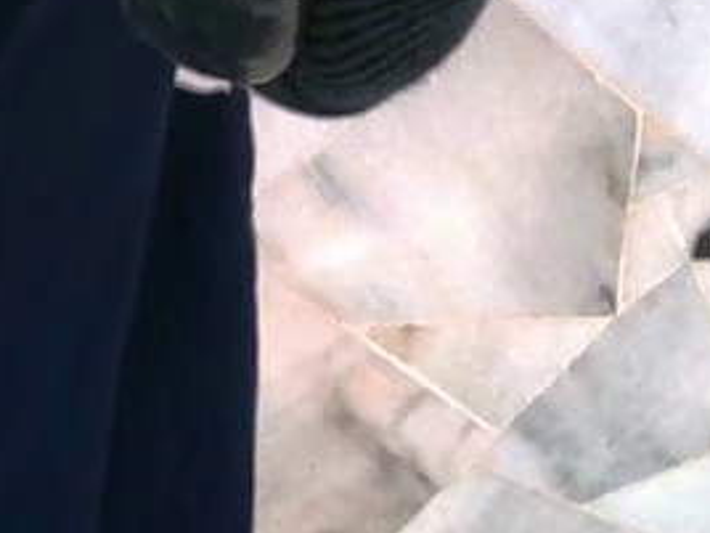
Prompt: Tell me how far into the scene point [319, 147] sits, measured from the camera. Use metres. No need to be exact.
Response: 0.83 m.

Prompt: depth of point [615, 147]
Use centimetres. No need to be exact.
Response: 87 cm.

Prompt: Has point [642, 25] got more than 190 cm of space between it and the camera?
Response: No.

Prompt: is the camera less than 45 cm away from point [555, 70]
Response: No.

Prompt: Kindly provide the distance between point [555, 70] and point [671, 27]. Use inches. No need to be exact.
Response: 4 in.

